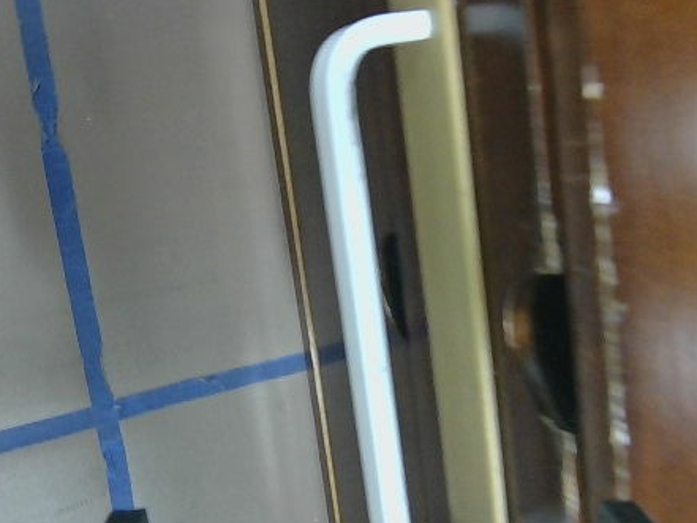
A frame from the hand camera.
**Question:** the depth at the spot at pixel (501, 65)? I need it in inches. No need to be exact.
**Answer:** 7 in

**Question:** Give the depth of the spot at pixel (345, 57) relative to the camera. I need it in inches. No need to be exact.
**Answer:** 8 in

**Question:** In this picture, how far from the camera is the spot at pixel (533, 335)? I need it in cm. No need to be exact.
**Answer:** 18 cm

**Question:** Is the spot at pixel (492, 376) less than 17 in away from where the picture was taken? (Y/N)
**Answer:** Y

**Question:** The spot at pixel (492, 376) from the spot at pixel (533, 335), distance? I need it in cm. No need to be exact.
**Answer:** 2 cm

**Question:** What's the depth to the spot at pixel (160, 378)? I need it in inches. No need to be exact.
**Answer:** 13 in

